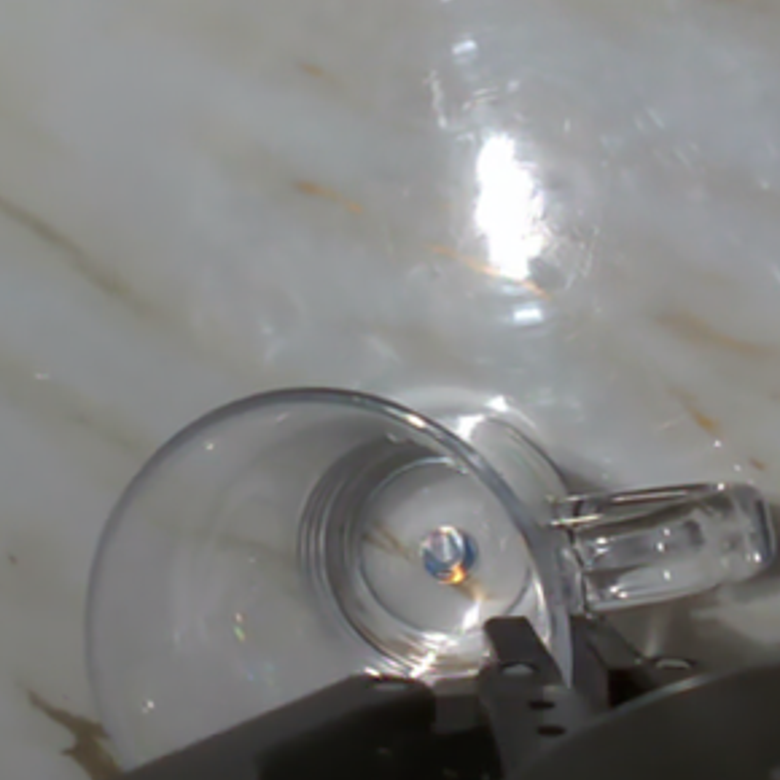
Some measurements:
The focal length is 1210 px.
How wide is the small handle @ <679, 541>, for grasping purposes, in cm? 3.0
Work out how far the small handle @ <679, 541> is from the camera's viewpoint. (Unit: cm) 30.9
